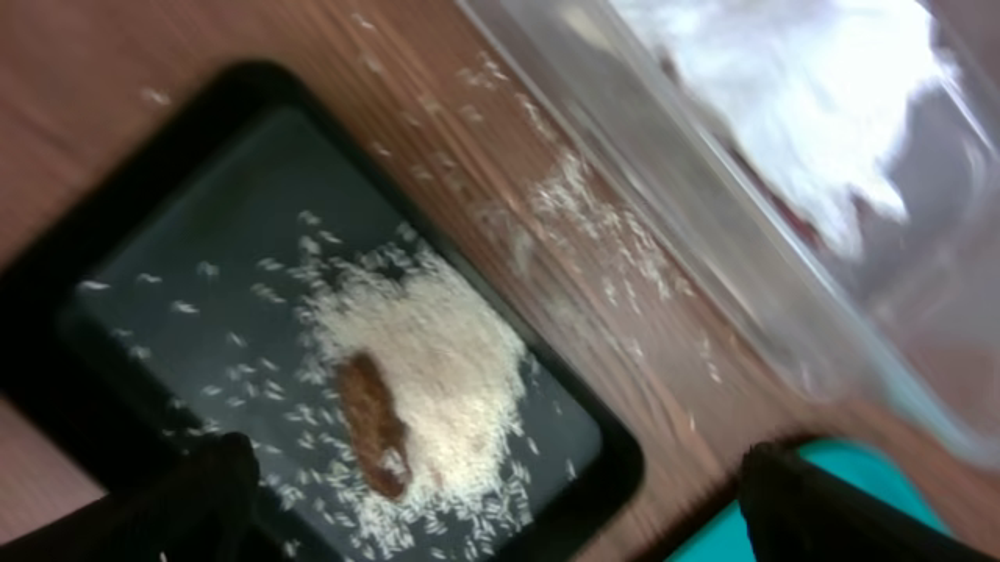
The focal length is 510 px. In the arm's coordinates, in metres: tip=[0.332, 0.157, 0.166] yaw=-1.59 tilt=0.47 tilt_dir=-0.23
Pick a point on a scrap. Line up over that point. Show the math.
Scrap: pixel (375, 425)
Going straight down, the gripper lands at: (465, 347)
Offset right in the image ≈ -0.045 m
Offset up in the image ≈ -0.041 m
Image right, in the arm's axes = (cos(yaw), sin(yaw)) = (cos(-1.59), sin(-1.59)) = (-0.019, -1.000)
Image up, in the arm's axes = (-sin(yaw), cos(yaw)) = (1.000, -0.019)
Move = offset right · image right + offset up · image up = -0.045 · (-0.019, -1.000) + (-0.041) · (1.000, -0.019) = (-0.040, 0.046) m
Target = tip + move = (0.332, 0.157) + (-0.040, 0.046) = (0.292, 0.203) m
Distance to move = √((-0.040)² + 0.046²) = 0.061 m
Lined up already (within 0.02 m)? 0.061 ≥ 0.02, so no
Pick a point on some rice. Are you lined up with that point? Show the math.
Rice: pixel (430, 352)
Going straight down, the gripper lands at: (465, 347)
Offset right in the image ≈ -0.018 m
Offset up in the image ≈ -0.002 m
Image right, in the arm's axes = (cos(yaw), sin(yaw)) = (cos(-1.59), sin(-1.59)) = (-0.019, -1.000)
Image up, in the arm's axes = (-sin(yaw), cos(yaw)) = (1.000, -0.019)
Move = offset right · image right + offset up · image up = -0.018 · (-0.019, -1.000) + (-0.002) · (1.000, -0.019) = (-0.002, 0.018) m
Target = tip + move = (0.332, 0.157) + (-0.002, 0.018) = (0.330, 0.175) m
Distance to move = √((-0.002)² + 0.018²) = 0.018 m
Lined up (within 0.02 m)? 0.018 < 0.02, so yes
